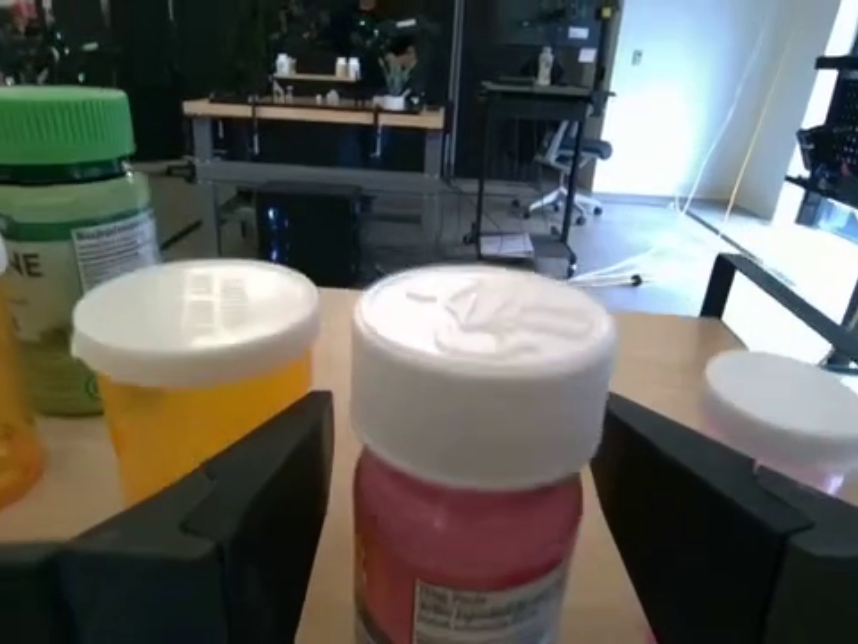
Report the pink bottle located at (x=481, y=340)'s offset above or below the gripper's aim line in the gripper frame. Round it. 0.03 meters up
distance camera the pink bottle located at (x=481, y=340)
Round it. ~0.07 meters
